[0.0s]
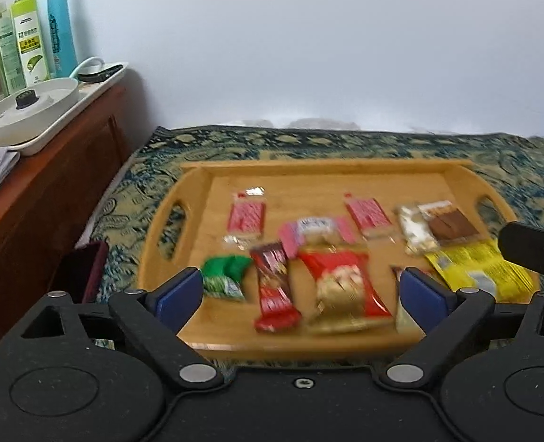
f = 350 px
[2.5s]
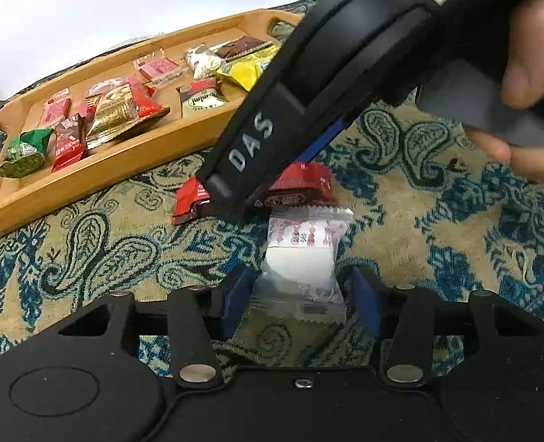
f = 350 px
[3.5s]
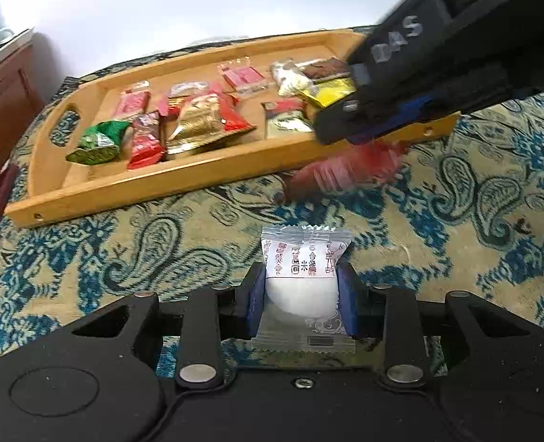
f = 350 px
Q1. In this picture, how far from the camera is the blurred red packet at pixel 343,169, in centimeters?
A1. Approximately 17.6 centimetres

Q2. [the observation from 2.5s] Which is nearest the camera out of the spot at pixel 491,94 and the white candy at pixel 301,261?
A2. The spot at pixel 491,94

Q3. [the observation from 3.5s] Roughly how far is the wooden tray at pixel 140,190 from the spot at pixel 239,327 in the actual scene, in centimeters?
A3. Approximately 17.6 centimetres

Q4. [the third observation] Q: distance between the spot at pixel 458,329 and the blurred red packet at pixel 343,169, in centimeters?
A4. Approximately 11.4 centimetres

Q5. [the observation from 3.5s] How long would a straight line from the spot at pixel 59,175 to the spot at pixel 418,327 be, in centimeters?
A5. Approximately 31.2 centimetres

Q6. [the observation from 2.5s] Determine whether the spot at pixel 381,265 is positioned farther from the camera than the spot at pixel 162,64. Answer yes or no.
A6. No

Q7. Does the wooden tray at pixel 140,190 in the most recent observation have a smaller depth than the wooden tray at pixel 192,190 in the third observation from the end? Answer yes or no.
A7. Yes

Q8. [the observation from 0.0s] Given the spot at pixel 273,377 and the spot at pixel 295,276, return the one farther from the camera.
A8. The spot at pixel 295,276

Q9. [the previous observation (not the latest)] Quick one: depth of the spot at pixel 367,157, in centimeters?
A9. Approximately 22.7 centimetres

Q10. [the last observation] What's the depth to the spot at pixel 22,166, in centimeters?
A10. Approximately 34.4 centimetres

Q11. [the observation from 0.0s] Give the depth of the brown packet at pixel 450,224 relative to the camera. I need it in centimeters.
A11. Approximately 33.1 centimetres

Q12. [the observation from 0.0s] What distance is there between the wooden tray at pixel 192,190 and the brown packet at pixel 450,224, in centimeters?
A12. Approximately 28.6 centimetres

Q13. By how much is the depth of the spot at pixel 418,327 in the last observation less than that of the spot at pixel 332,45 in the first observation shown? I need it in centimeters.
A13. 45.0 centimetres

